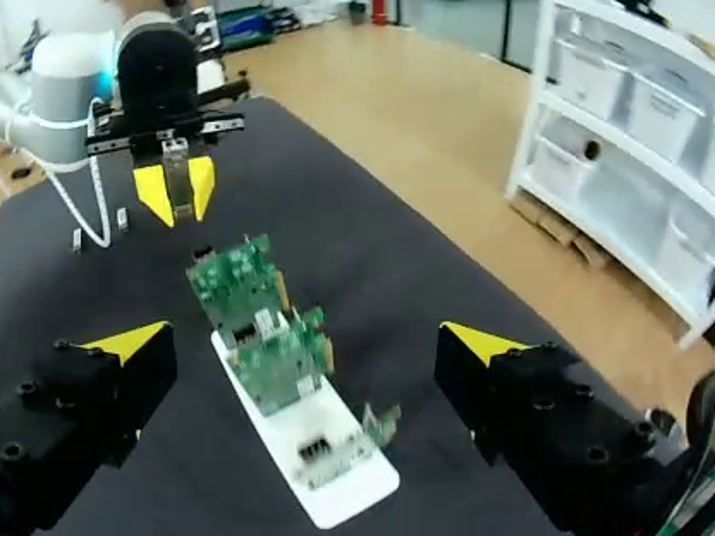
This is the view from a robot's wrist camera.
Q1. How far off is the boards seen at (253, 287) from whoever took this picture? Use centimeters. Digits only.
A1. 28.5

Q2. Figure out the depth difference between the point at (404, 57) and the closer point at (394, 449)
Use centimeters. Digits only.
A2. 260.6

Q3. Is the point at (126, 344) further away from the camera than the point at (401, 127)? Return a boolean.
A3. False

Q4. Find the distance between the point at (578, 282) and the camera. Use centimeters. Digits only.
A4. 132.2

